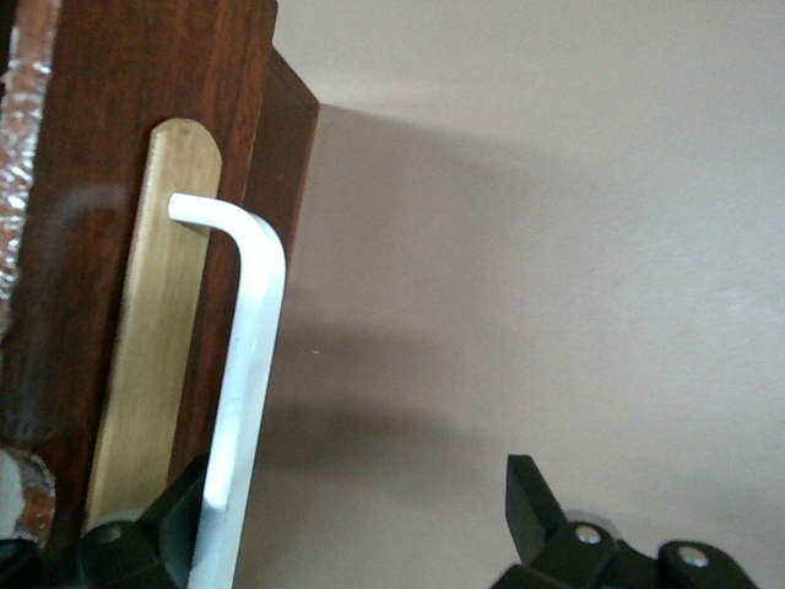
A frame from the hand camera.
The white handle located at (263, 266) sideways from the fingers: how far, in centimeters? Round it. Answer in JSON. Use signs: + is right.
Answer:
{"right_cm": -2}
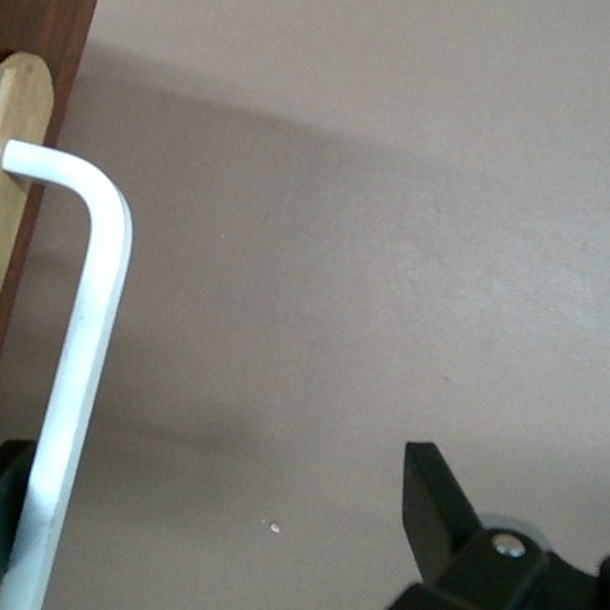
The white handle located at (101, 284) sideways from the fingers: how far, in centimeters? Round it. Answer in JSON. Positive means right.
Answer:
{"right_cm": -2}
